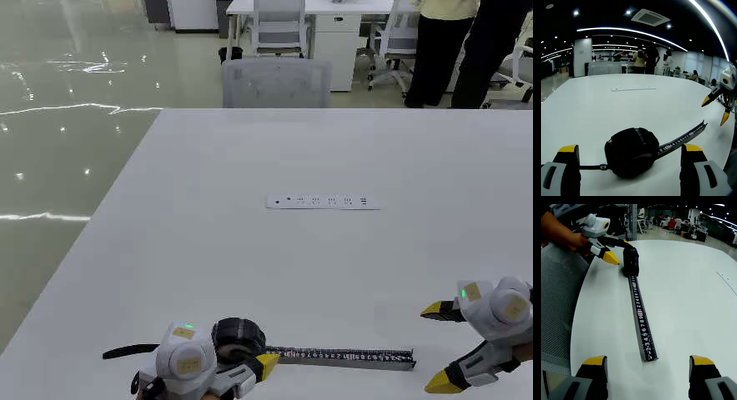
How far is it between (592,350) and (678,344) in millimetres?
178

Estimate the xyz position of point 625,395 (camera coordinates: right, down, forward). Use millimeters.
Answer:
(-29, 162, 119)

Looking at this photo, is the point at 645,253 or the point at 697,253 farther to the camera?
the point at 697,253

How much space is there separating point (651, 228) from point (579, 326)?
5.875 meters

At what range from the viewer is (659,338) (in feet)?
0.620

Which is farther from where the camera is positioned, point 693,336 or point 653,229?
point 653,229

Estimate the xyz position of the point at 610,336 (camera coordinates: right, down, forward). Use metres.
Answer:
(-0.060, 0.070, 0.197)

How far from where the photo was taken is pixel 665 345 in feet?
0.585

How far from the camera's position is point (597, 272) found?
35.6cm

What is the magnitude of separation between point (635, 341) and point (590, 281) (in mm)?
261

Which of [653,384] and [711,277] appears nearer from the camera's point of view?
[653,384]

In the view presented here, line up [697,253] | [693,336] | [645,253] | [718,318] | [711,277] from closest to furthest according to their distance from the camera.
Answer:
[693,336] < [718,318] < [711,277] < [645,253] < [697,253]

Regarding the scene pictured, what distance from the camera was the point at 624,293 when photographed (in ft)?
0.899

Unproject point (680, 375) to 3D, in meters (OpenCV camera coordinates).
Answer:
(0.075, 0.134, 0.136)

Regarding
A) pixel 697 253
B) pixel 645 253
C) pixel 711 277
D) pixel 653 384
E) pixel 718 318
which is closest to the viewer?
pixel 653 384

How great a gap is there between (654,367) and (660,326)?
89mm

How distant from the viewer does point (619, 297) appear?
263 mm

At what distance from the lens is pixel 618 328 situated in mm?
206

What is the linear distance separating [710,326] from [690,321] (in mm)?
58

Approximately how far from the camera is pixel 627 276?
1.042ft

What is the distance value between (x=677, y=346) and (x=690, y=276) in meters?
0.260

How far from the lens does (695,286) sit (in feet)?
0.946

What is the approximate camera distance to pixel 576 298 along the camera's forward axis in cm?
29.9
